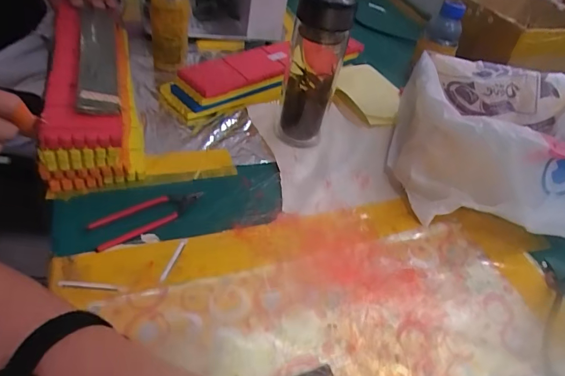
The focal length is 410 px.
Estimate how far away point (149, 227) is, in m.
0.425
